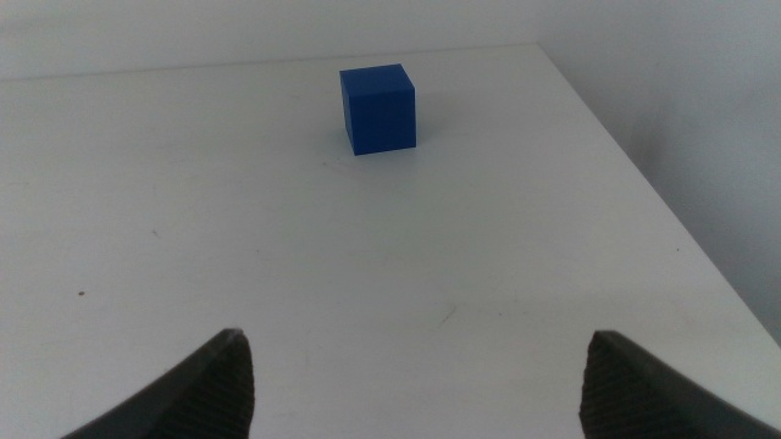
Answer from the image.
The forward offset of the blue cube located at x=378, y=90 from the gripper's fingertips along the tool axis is 0.327 metres.
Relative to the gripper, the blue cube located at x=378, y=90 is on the left.
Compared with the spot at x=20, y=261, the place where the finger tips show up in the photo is lower.
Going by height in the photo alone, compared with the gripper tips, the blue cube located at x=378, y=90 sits higher.
